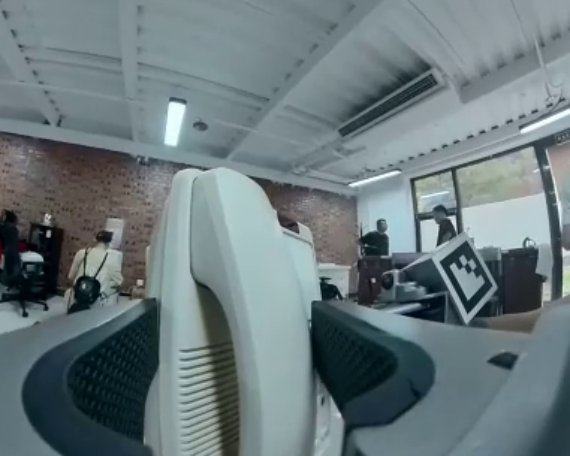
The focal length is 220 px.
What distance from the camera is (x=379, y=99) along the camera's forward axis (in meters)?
2.416

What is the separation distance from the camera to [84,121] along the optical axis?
2.467 m

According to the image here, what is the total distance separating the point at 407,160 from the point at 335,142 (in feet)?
7.031

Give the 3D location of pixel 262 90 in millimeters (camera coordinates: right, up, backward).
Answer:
(-214, 1567, -2271)

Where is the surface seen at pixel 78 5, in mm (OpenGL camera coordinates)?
(-1603, 1747, -769)

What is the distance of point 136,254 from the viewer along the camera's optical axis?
2.963 metres

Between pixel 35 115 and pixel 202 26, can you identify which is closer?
pixel 202 26

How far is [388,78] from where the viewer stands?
2047mm

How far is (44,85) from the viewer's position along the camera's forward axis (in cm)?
138.8

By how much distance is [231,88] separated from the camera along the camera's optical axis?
7.232 feet

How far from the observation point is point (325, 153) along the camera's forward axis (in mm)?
3370

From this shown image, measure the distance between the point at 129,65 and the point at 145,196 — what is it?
2063 millimetres

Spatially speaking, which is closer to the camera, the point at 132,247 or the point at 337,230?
the point at 132,247

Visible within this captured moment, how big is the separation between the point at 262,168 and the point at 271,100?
1869 millimetres

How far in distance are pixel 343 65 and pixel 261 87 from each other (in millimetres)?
929

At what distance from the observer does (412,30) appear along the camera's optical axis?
140.4 cm

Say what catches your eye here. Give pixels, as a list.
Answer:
- handset (271,358)

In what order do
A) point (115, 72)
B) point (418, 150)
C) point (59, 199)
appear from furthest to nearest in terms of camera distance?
point (418, 150)
point (59, 199)
point (115, 72)
